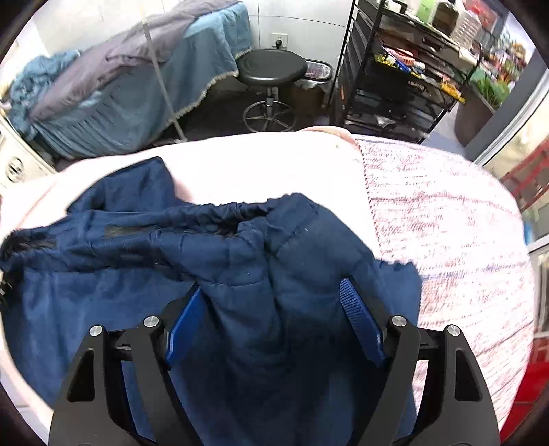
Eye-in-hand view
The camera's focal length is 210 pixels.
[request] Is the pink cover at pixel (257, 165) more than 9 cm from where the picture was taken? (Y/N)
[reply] Y.
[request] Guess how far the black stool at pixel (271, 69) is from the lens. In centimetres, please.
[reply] 68.4
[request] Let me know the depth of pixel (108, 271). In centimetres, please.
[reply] 12.9
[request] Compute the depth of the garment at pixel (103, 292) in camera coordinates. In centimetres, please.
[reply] 11.9
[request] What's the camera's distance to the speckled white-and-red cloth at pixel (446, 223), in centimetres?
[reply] 15.0
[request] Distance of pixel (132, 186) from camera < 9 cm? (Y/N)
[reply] N.
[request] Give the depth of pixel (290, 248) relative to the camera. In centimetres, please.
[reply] 11.5
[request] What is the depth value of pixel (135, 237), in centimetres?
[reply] 12.4
